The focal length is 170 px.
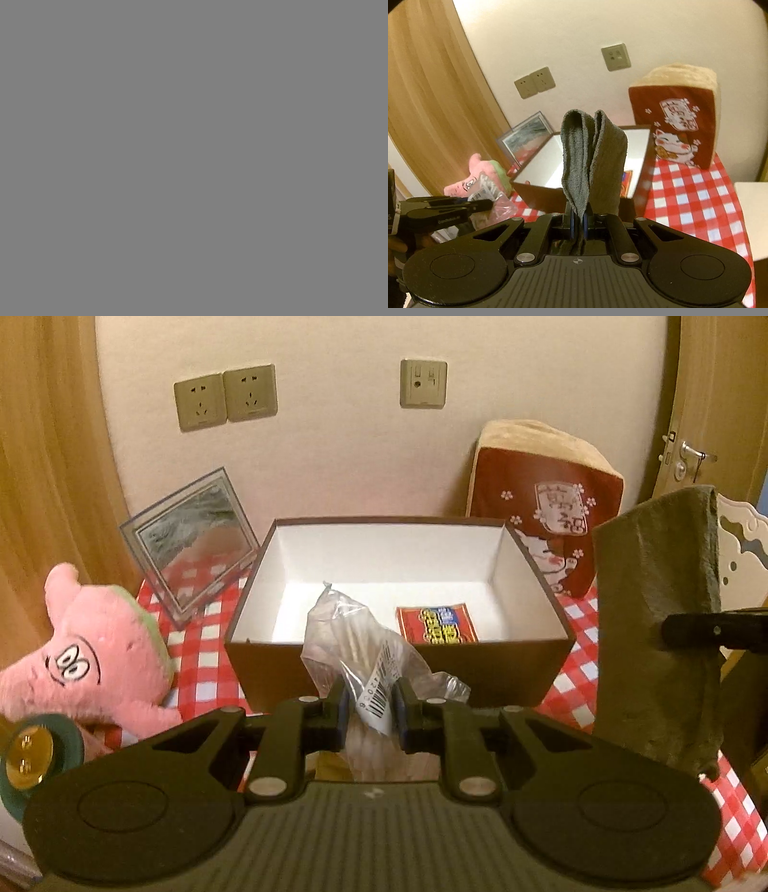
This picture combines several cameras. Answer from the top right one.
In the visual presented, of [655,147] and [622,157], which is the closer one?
[622,157]

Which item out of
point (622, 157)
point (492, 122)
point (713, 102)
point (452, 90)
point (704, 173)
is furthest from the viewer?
point (492, 122)

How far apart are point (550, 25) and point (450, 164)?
604 mm

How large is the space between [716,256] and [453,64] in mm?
824

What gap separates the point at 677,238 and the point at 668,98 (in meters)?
0.38

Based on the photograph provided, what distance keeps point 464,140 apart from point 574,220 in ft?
2.08

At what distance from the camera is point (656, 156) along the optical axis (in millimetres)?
487

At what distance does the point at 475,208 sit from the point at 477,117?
542mm

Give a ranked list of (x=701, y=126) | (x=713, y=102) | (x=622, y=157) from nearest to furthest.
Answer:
1. (x=622, y=157)
2. (x=713, y=102)
3. (x=701, y=126)

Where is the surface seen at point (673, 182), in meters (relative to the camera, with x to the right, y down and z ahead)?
(0.241, 0.048, 0.403)

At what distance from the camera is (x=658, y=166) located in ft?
1.53

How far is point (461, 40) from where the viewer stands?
0.50m

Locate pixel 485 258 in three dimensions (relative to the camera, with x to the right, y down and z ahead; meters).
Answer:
(-0.033, 0.034, 0.051)

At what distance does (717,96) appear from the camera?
0.886 ft

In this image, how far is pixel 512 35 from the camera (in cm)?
52.9

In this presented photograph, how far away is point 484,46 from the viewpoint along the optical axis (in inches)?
22.34

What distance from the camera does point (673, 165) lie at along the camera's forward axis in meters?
0.45

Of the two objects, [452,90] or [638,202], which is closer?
[638,202]

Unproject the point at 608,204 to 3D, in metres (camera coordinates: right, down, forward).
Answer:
(0.023, 0.031, 0.131)

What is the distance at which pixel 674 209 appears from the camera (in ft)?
1.13

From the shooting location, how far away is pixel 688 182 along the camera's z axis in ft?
1.25

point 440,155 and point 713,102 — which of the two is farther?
point 440,155

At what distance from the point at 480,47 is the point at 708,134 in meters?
0.89
